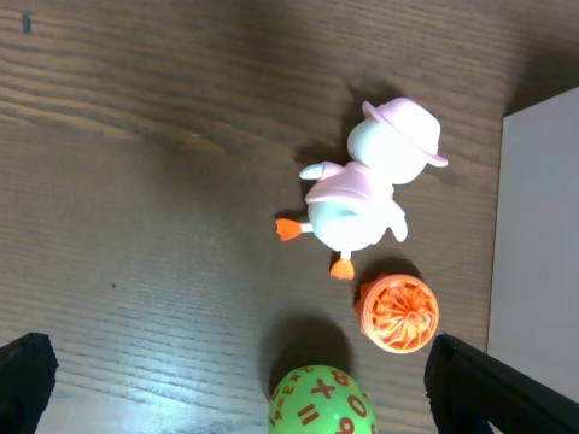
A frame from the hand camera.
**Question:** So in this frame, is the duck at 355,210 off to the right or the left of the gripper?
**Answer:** right

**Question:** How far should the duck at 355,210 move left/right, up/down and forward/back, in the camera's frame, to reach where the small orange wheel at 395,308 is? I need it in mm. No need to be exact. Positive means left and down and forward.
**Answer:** -34, 64, 23

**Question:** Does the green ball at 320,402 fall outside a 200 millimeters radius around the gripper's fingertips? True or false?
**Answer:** False.

